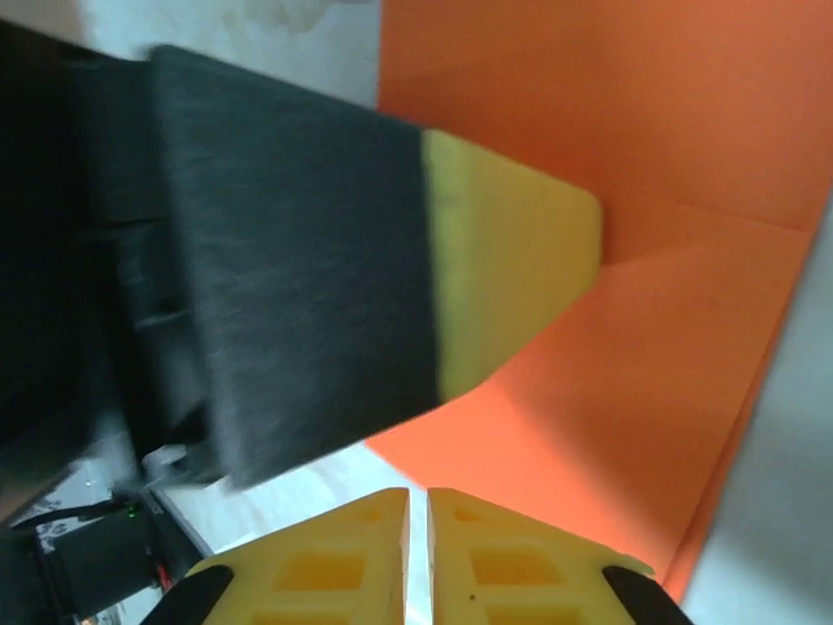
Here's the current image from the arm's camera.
Looking at this wrist-camera photo, should the end effector go up or down to be pointed right at the orange paper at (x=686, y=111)?

Up.

Side offset from my fingertips to the orange paper? [mm] No need to be exact.

41 mm to the right.

Quick check: fingertips to the orange paper, along the approach axis, how far? [mm] No need to be exact.

16 mm.

